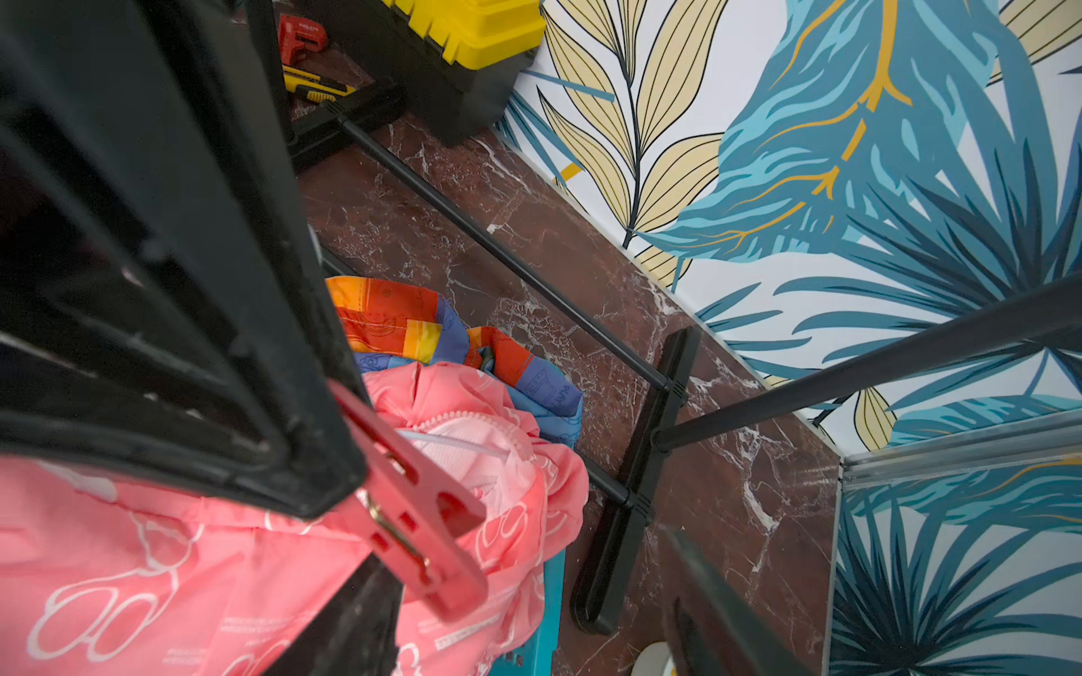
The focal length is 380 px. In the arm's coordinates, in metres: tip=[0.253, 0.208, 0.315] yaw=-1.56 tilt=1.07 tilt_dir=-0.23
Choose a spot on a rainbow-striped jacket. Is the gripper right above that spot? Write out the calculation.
Rainbow-striped jacket: pixel (403, 327)
Going straight down, the gripper lands at: (394, 573)
Error right in the image ≈ -0.036 m (as if seen from straight overhead; perspective puts the point's pixel right of the landing spot)
Error up in the image ≈ 0.152 m
Image right, in the arm's axes = (cos(yaw), sin(yaw)) = (cos(-1.56), sin(-1.56)) = (0.011, -1.000)
Image up, in the arm's axes = (-sin(yaw), cos(yaw)) = (1.000, 0.011)
Move = error right × image right + error up × image up = -0.036 × (0.011, -1.000) + 0.152 × (1.000, 0.011) = (0.152, 0.038) m
Goal = tip + move = (0.253, 0.208) + (0.152, 0.038) = (0.405, 0.246) m
Distance to move = √(0.152² + 0.038²) = 0.157 m
Lined up (within 0.02 m)? 0.157 ≥ 0.02, so no
